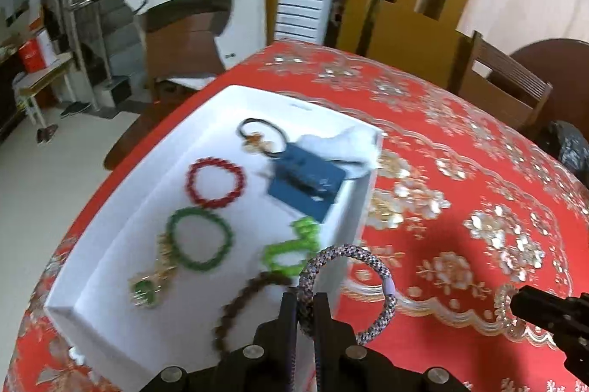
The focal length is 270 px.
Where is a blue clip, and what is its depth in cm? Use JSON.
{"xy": [306, 181], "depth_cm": 21.7}
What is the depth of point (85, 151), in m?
1.21
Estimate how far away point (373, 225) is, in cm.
25.9
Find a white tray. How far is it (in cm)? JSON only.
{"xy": [127, 342], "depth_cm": 16.2}
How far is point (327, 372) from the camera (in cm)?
7.5
